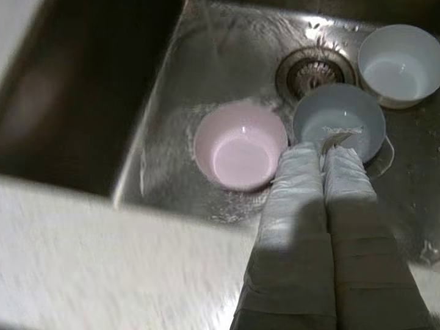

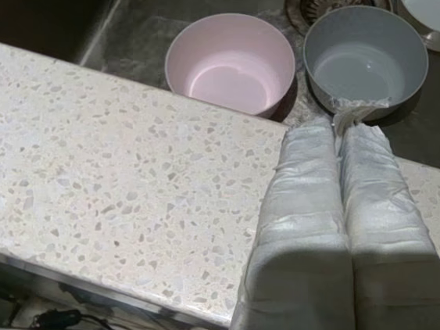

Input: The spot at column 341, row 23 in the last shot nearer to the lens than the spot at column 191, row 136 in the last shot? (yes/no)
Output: no
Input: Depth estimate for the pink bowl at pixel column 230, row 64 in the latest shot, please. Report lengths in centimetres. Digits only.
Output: 52.2
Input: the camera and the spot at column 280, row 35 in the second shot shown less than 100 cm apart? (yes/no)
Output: yes
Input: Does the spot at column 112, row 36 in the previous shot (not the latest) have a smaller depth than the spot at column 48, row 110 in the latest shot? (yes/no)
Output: no
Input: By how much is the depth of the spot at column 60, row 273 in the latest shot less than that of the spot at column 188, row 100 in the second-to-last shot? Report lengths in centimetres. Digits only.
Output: 35.8
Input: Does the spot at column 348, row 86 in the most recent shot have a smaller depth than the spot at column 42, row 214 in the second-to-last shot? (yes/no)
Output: no
